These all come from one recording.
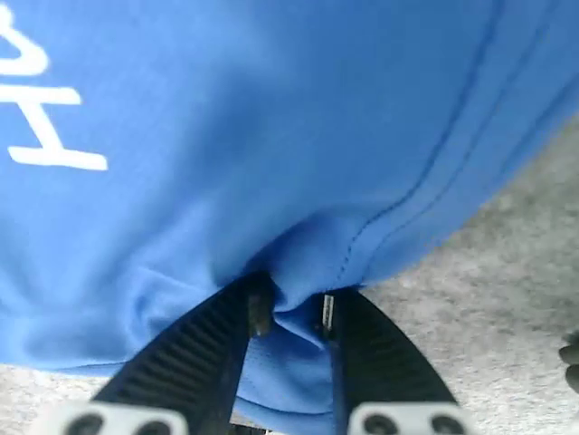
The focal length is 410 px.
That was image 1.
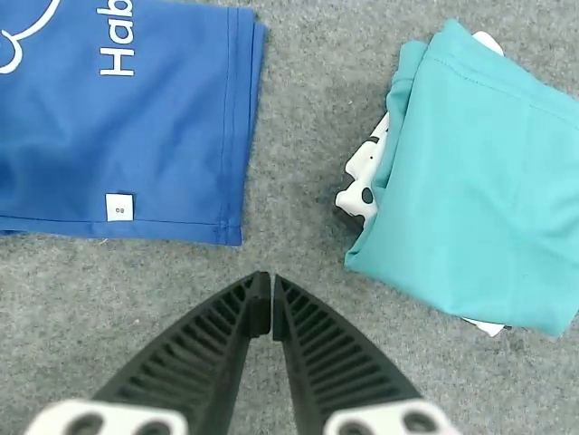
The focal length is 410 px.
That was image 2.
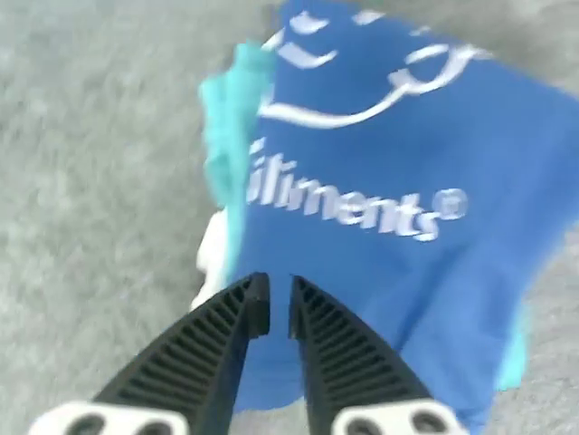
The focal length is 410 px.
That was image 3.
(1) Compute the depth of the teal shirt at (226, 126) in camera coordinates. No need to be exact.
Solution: about 0.17 m
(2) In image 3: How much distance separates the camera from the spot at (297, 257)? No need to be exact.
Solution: about 0.18 m
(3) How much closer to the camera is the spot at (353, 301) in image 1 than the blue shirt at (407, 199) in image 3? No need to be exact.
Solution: 0.07 m
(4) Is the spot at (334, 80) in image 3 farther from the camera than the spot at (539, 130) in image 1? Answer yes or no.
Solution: yes
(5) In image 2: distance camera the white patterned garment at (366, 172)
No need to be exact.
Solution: about 0.26 m
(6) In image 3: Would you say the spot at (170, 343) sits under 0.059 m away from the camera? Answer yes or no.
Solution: no
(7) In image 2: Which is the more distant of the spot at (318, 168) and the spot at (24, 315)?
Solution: the spot at (318, 168)
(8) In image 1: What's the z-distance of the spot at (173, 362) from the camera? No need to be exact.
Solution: about 0.09 m
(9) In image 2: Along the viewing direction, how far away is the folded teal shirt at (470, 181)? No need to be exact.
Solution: about 0.25 m
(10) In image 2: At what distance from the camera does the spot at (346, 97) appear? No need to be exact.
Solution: about 0.29 m
